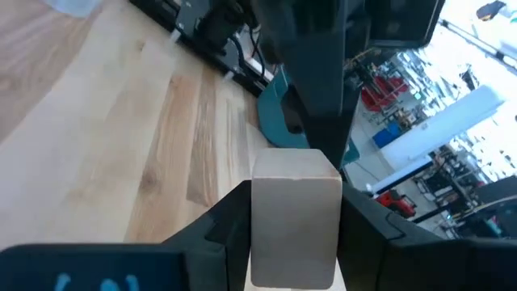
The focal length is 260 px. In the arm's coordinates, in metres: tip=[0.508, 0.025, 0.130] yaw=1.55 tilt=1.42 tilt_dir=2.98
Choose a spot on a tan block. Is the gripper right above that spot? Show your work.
Tan block: pixel (295, 206)
Spot straight below the gripper: (287, 190)
Error right in the picture ≈ -0.008 m, after correcting for the viewing angle (in raw pixels, the point is right of the landing spot)
Error up in the picture ≈ -0.020 m
Picture right, in the arm's axes = (cos(yaw), sin(yaw)) = (cos(1.55), sin(1.55)) = (0.021, 1.000)
Picture up, in the arm's axes = (-sin(yaw), cos(yaw)) = (-1.000, 0.021)
Move = error right × picture right + error up × picture up = -0.008 × (0.021, 1.000) + (-0.020) × (-1.000, 0.021) = (0.020, -0.008) m
Target = tip + move = (0.508, 0.025) + (0.020, -0.008) = (0.528, 0.017) m
Length of the move = √(0.020² + (-0.008)²) = 0.022 m
Lined up (within 0.02 m)? 0.022 ≥ 0.02, so no
